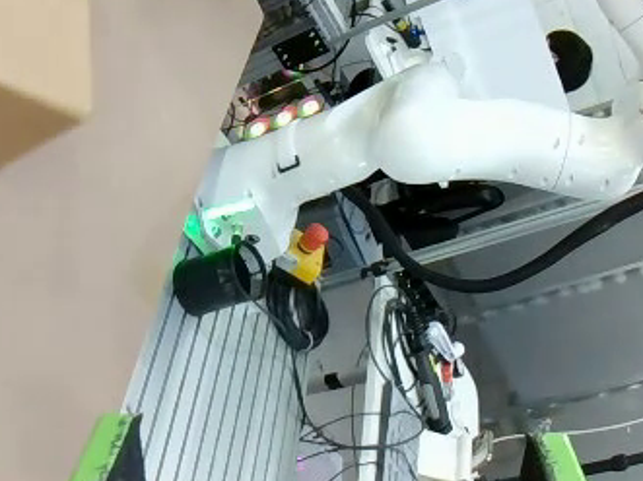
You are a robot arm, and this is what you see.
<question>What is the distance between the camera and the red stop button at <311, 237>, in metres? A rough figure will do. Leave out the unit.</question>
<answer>1.1</answer>
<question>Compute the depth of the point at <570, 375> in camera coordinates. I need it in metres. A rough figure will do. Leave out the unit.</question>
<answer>2.9</answer>
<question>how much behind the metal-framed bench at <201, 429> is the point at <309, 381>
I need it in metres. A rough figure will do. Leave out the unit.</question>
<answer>0.4</answer>
